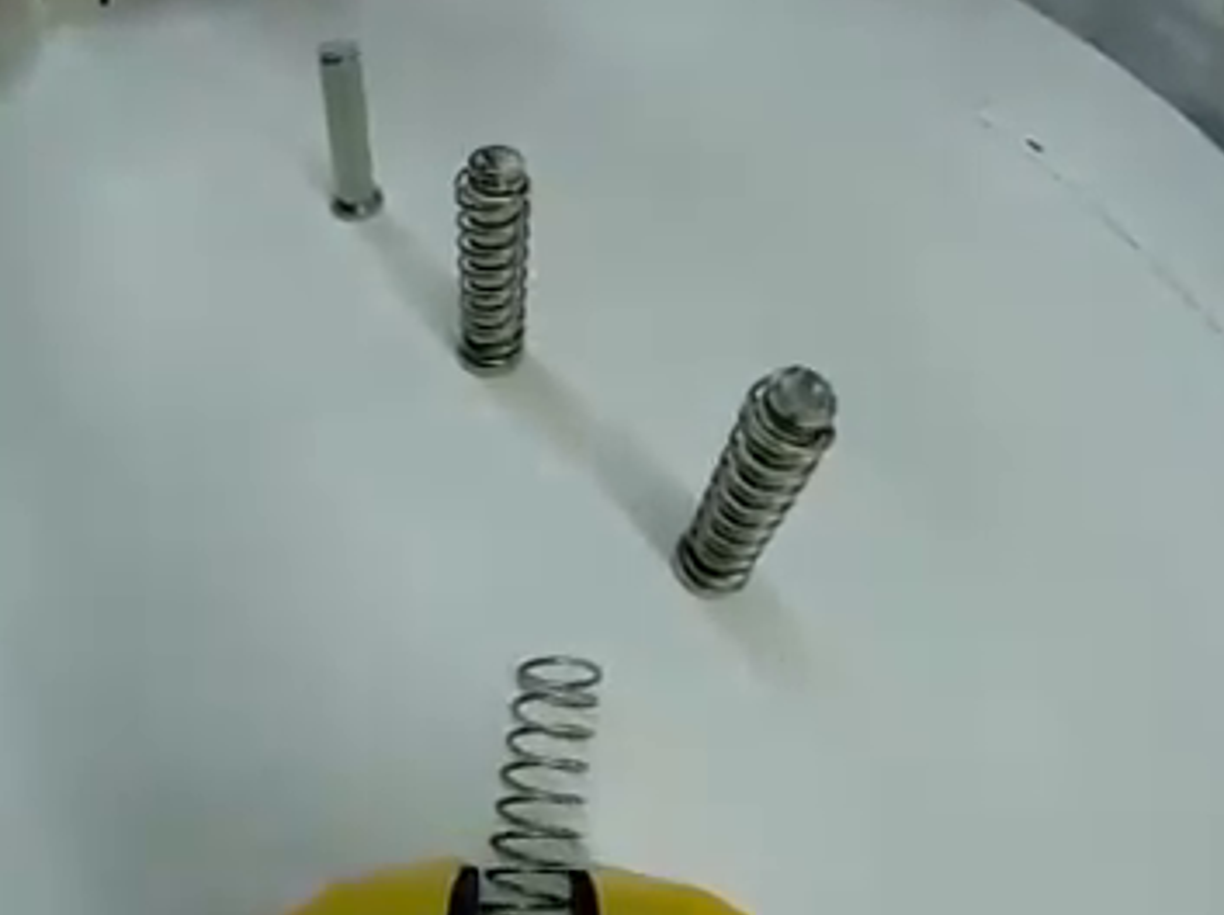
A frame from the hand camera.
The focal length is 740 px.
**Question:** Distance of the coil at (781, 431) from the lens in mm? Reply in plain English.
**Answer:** From the viewpoint of this photo, the coil at (781, 431) is 106 mm away.

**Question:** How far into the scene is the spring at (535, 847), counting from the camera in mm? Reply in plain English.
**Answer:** The spring at (535, 847) lies at roughly 126 mm from the camera.

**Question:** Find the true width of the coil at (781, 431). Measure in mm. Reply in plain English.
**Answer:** The width across the coil at (781, 431) works out to 14 mm.

